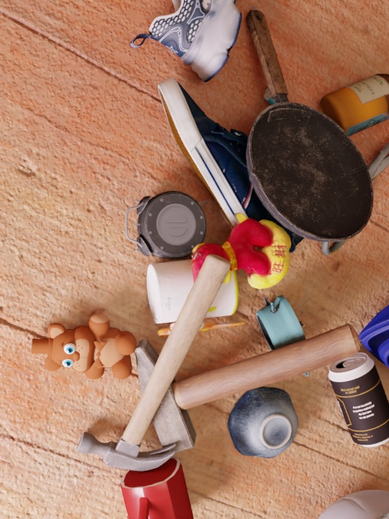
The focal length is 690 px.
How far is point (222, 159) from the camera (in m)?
0.866
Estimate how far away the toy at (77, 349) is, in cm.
88.7
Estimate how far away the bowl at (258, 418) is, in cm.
99.4
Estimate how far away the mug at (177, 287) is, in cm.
92.4
